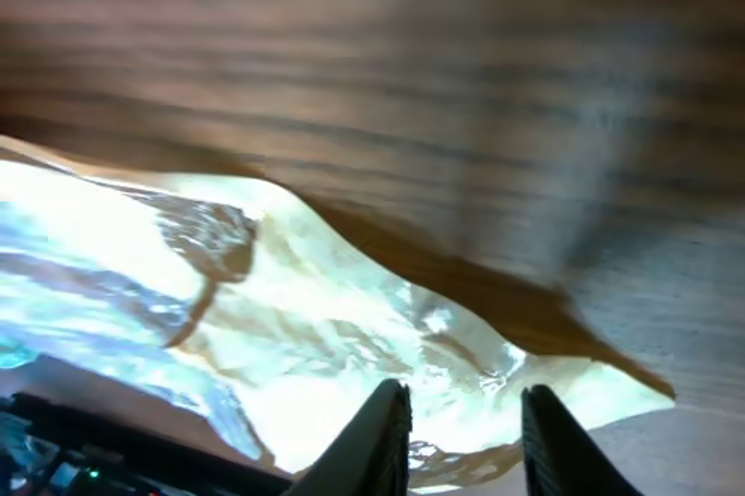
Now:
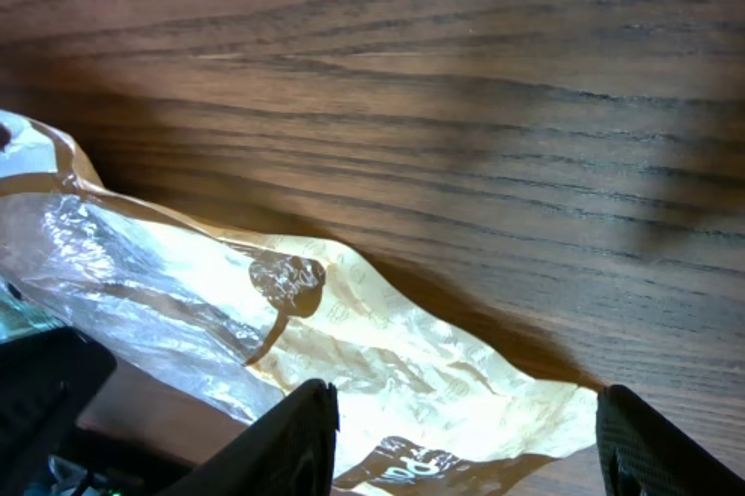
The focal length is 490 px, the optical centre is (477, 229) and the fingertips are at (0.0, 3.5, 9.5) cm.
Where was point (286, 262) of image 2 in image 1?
[202, 211]
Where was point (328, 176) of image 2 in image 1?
[242, 90]
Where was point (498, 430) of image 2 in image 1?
[492, 416]
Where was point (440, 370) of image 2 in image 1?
[414, 344]
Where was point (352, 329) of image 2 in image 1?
[299, 297]
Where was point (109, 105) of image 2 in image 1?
out of view
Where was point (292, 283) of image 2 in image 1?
[216, 239]
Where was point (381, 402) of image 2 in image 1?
[342, 386]
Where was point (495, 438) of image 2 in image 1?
[489, 425]
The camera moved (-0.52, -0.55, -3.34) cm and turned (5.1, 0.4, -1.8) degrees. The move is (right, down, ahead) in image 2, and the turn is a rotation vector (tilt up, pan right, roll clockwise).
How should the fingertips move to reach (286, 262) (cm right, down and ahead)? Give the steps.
Same point in image 1: (202, 211)
Lens distortion: small
Corrected for the turn = (202, 211) rotated by (-5.1, -0.4, 1.8) degrees = (198, 246)
Parallax in x = 198 - 286 = -88 px
Pixels from centre = 198 - 477 = -279 px
Depth = (focal length * move right - pixels from centre * move ahead) / parallax = (490 * (-0.52) - (-279) * (-3.34)) / (-88) = (-254.8 - 931.86) / (-88) = -1186.66 / (-88) = 13.5 cm
Right of the camera = (x - centre x) * depth / focal length = (286 - 477) * 13.5 / 490 = -5.3 cm
Down from the camera = (y - centre y) * depth / focal length = (262 - 229) * 13.5 / 490 = 0.9 cm
From the fingertips = (right, down, depth) - fingertips = (-5.3, 0.9, 13.5) - (0.0, 3.5, 9.5) = (-5.3, -2.6, 4.0) cm
Between the fingers? no
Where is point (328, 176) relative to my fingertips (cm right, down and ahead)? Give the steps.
Same point in image 1: (242, 90)
Lens distortion: small
Corrected for the turn = (242, 90) rotated by (-5.1, -0.4, 1.8) degrees = (247, 129)
Parallax in x = 247 - 328 = -81 px
Pixels from centre = 247 - 477 = -230 px
Depth = (focal length * move right - pixels from centre * move ahead) / parallax = (490 * (-0.52) - (-230) * (-3.34)) / (-81) = (-254.8 - 768.2) / (-81) = -1023 / (-81) = 12.6 cm
Right of the camera = (x - centre x) * depth / focal length = (328 - 477) * 12.6 / 490 = -3.8 cm
Down from the camera = (y - centre y) * depth / focal length = (176 - 229) * 12.6 / 490 = -1.4 cm
From the fingertips = (right, down, depth) - fingertips = (-3.8, -1.4, 12.6) - (0.0, 3.5, 9.5) = (-3.8, -4.9, 3.1) cm
Between the fingers? no
